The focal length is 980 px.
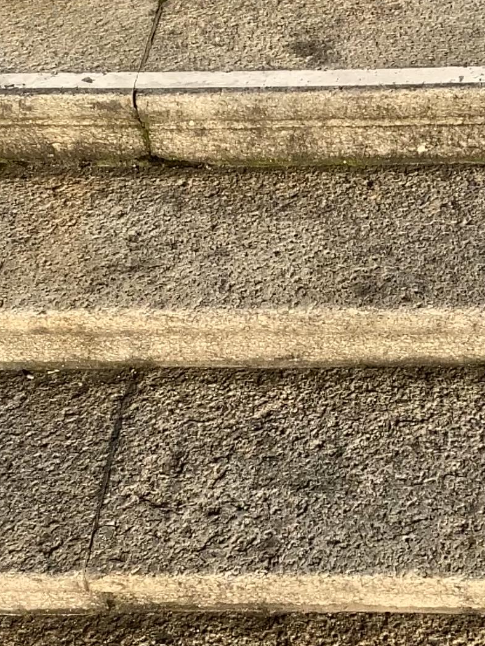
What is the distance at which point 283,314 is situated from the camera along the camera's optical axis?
125 cm

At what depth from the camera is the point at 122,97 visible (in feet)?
4.66

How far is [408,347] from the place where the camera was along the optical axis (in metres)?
1.27

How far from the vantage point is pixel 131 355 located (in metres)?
1.35

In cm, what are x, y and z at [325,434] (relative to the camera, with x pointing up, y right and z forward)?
(-14, 11, 126)

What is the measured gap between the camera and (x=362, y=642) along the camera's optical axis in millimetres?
1179

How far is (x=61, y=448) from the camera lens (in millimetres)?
1273

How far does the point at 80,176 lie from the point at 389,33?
525 millimetres

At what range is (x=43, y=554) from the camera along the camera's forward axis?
1.15m

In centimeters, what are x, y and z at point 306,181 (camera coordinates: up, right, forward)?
(21, 10, 147)

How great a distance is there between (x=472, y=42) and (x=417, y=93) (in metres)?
0.16

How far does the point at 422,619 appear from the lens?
1.19 meters

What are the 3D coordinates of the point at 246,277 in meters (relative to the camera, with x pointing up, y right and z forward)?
(0.06, 0.01, 1.29)

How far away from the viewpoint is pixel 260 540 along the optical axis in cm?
114
